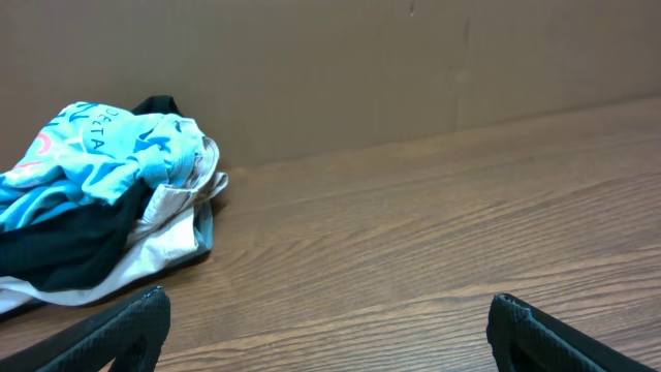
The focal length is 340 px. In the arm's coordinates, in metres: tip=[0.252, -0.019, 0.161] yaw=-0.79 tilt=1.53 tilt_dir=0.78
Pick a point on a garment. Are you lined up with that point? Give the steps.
Garment: pixel (101, 146)
Where the gripper would land if lowered vertically: below the picture
Offset right in the picture ≈ -0.279 m
Offset up in the picture ≈ 0.303 m
Picture right, in the arm's axes = (cos(yaw), sin(yaw)) = (cos(-0.79), sin(-0.79)) = (0.704, -0.710)
Picture up, in the arm's axes = (-sin(yaw), cos(yaw)) = (0.710, 0.704)
Move = offset right × picture right + offset up × picture up = -0.279 × (0.704, -0.710) + 0.303 × (0.710, 0.704) = (0.019, 0.411) m
New position = tip + move = (0.252, -0.019) + (0.019, 0.411) = (0.271, 0.392) m
Distance to move = √(0.019² + 0.411²) = 0.411 m
Lined up (within 0.02 m)? 0.411 ≥ 0.02, so no
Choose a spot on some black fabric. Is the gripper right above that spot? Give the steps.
Black fabric: pixel (60, 253)
Where the gripper would land if lowered vertically: below the picture
Offset right in the picture ≈ -0.257 m
Offset up in the picture ≈ 0.169 m
Picture right, in the arm's axes = (cos(yaw), sin(yaw)) = (cos(-0.79), sin(-0.79)) = (0.704, -0.710)
Picture up, in the arm's axes = (-sin(yaw), cos(yaw)) = (0.710, 0.704)
Move = offset right × picture right + offset up × picture up = -0.257 × (0.704, -0.710) + 0.169 × (0.710, 0.704) = (-0.061, 0.301) m
New position = tip + move = (0.252, -0.019) + (-0.061, 0.301) = (0.191, 0.282) m
Distance to move = √((-0.061)² + 0.301²) = 0.307 m
Lined up (within 0.02 m)? 0.307 ≥ 0.02, so no
